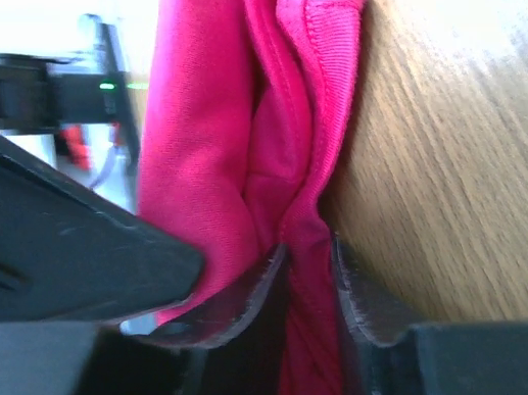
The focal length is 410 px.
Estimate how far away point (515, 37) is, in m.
0.084
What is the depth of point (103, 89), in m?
0.479
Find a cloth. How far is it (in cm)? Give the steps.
Position in the image: (254, 66)
Endpoints: (139, 188), (318, 195)
Apparent size = √((318 − 139)² + (195 − 188)²) = 179 px
True size ≈ 5.7 cm
Depth = focal length × true size / apparent size = 410 × 5.7 / 179 = 13.1 cm
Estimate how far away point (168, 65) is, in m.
0.126
